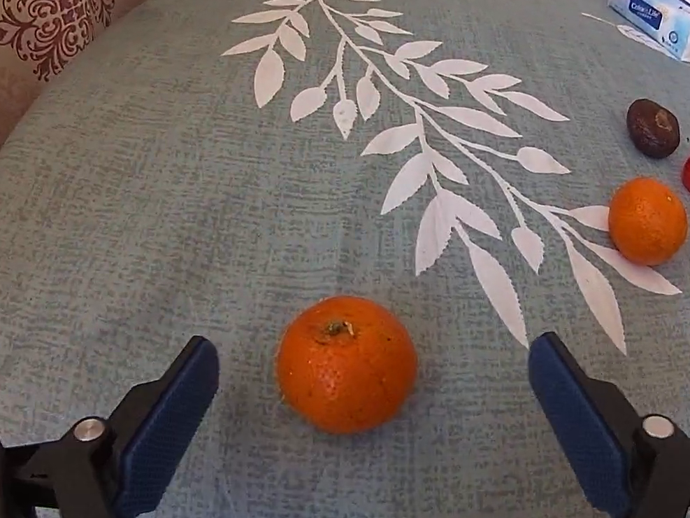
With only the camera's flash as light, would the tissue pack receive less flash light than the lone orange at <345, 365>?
yes
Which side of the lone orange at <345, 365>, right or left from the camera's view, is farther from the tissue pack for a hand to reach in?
left
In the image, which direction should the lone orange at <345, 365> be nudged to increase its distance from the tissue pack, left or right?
left
